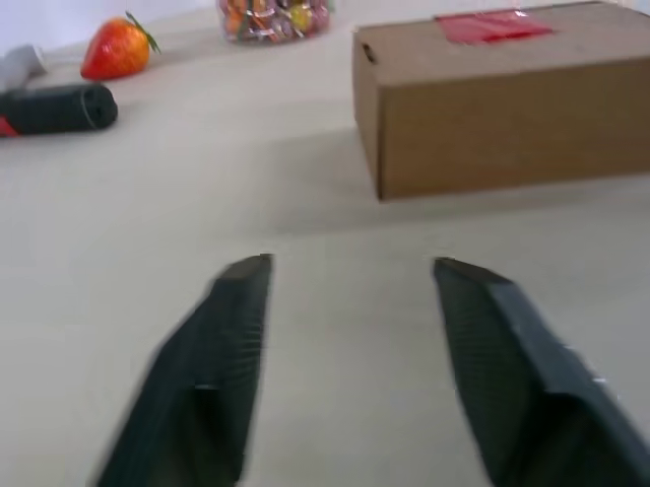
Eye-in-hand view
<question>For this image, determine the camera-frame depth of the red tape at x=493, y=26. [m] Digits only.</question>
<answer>0.216</answer>
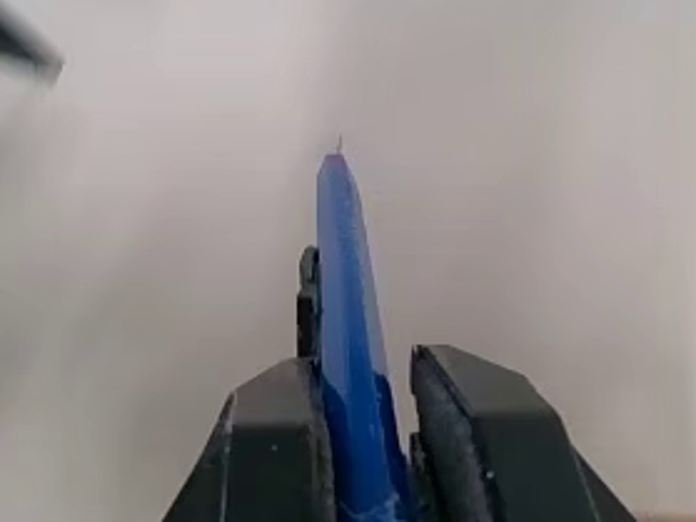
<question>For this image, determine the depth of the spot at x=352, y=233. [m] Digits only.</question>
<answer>0.110</answer>
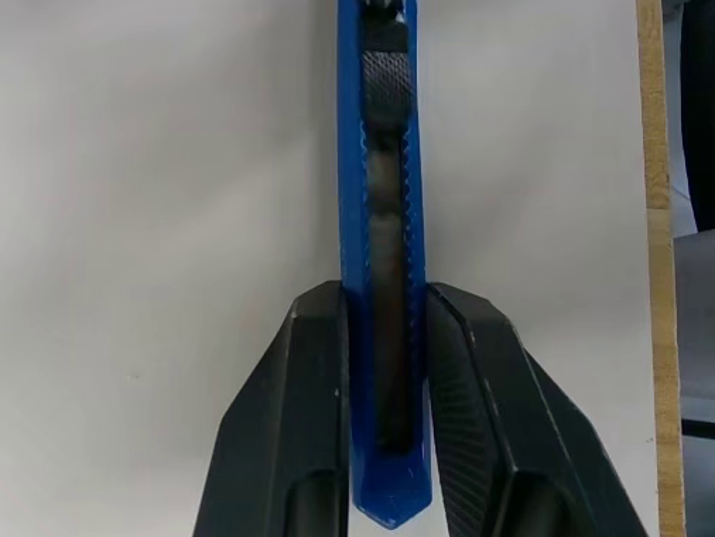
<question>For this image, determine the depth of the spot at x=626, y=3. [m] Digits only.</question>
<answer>0.117</answer>
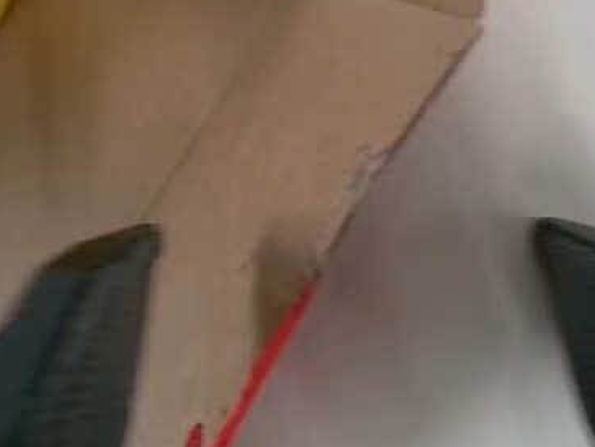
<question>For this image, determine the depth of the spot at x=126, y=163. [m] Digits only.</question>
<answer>0.147</answer>
